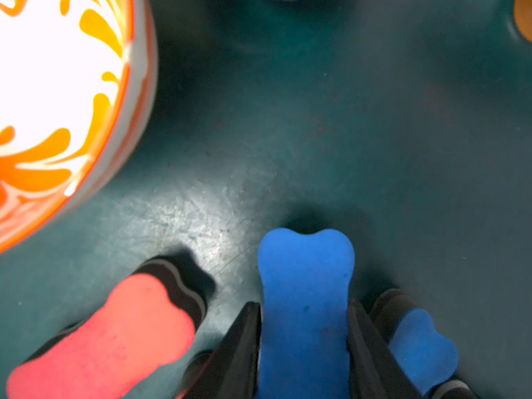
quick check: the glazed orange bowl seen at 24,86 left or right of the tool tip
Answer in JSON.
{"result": "left"}
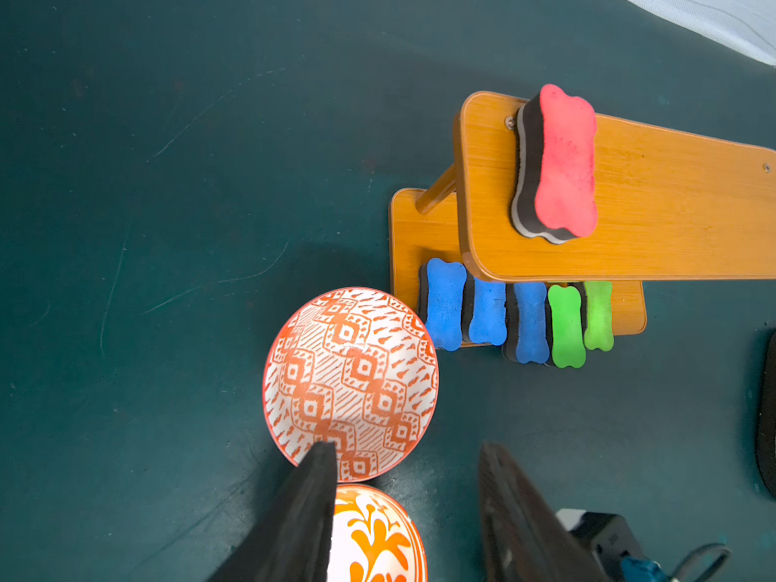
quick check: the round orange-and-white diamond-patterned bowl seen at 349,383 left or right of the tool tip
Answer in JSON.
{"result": "left"}
